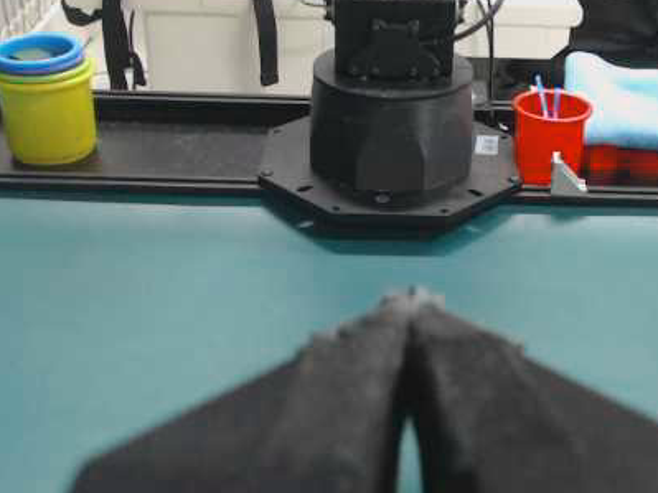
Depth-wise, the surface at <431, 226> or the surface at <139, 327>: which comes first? surface at <139, 327>
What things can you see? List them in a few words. Robot base, yellow and blue cups, red cup, light blue cloth, gripper fingers
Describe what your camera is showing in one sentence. A dark gripper points over an empty teal tabletop toward a black robot base, with stacked yellow and blue cups on the left and a red cup and light blue cloth on the right.
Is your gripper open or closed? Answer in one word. Closed
